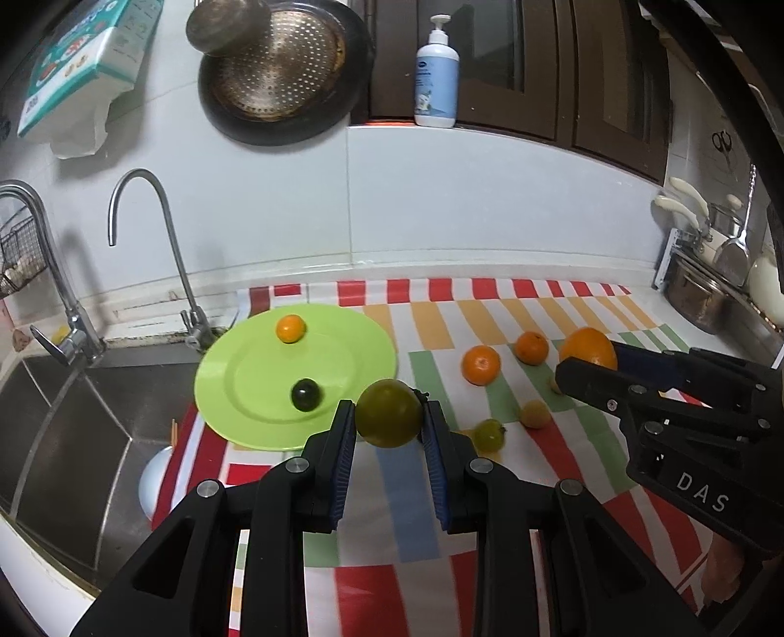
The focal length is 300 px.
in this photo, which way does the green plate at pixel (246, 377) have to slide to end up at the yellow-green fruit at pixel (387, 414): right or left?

right

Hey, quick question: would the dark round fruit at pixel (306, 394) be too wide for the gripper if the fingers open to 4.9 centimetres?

no

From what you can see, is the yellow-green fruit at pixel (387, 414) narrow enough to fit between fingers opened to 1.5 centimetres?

no

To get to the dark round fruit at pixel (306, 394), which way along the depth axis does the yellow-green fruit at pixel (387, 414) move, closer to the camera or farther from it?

farther

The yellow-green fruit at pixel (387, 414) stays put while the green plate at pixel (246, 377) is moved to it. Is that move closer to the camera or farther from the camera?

closer

